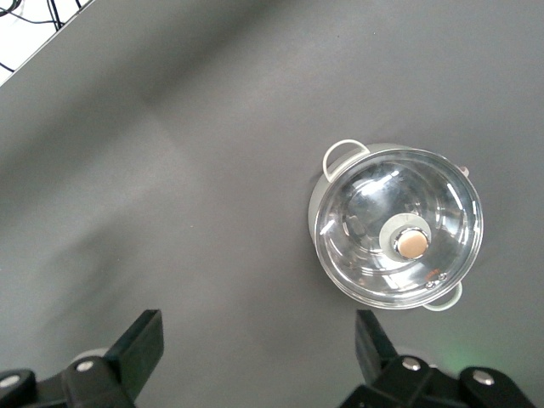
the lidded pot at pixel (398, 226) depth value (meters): 0.43
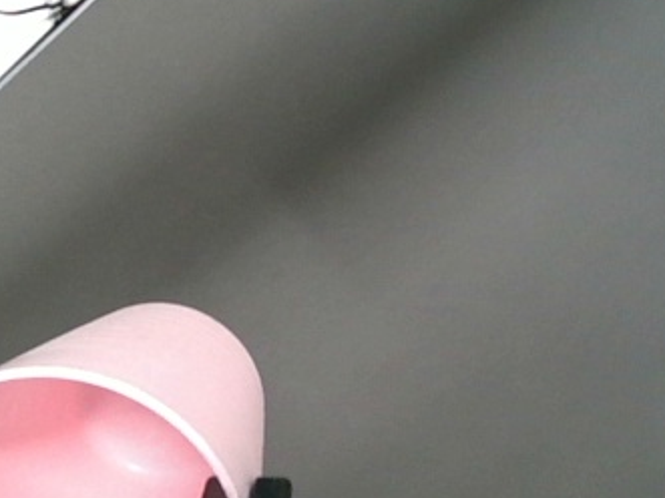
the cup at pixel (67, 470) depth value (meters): 0.20
